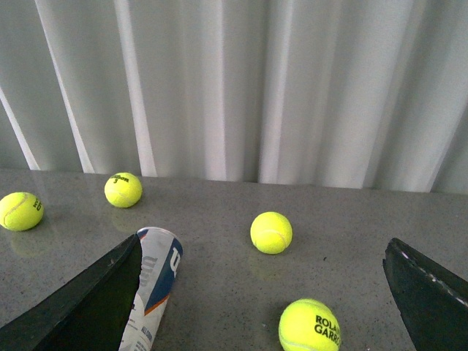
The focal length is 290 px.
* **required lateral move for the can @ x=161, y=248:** left
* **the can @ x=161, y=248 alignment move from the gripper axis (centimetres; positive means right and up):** -10.0, -19.1
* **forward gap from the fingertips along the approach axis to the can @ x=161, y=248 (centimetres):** 19.9
